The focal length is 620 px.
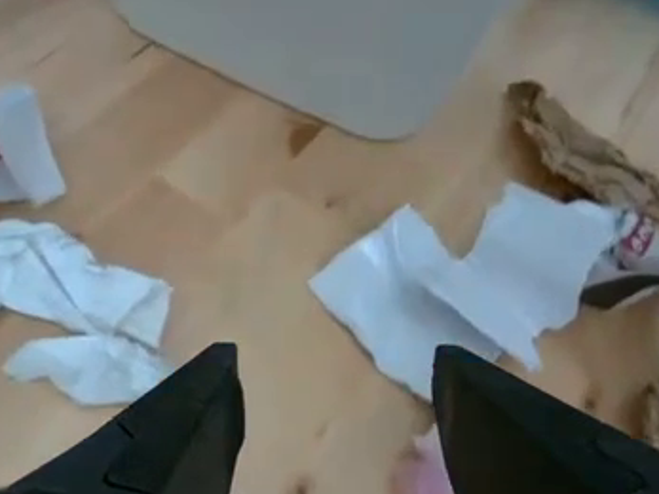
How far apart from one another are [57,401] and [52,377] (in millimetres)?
10

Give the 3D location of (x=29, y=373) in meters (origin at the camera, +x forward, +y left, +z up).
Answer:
(0.224, 0.114, -0.048)

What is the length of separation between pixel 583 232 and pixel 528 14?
0.678 ft

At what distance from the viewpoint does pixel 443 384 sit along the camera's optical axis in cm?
9.9

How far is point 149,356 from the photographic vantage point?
8.89 inches

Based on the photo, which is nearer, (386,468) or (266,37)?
(386,468)

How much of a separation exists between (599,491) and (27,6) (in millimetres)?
348

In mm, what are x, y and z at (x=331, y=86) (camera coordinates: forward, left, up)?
(310, 0, 79)

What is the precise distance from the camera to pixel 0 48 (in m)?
0.30

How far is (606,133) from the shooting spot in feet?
1.27

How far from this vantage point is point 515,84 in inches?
14.91

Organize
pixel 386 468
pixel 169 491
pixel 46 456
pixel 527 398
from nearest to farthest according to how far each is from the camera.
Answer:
pixel 169 491, pixel 527 398, pixel 46 456, pixel 386 468

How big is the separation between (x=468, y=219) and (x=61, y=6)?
9.51 inches

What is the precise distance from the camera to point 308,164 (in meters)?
0.31

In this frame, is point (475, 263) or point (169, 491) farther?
point (475, 263)

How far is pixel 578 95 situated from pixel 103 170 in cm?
29.0

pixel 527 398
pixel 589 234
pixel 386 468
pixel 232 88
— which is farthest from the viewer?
pixel 232 88

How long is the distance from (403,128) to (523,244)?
3.44 inches

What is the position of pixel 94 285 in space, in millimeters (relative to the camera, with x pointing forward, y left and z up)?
(240, 94, -16)

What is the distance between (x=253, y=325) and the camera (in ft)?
0.86

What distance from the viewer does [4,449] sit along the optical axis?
0.693 ft

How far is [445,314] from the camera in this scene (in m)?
0.28
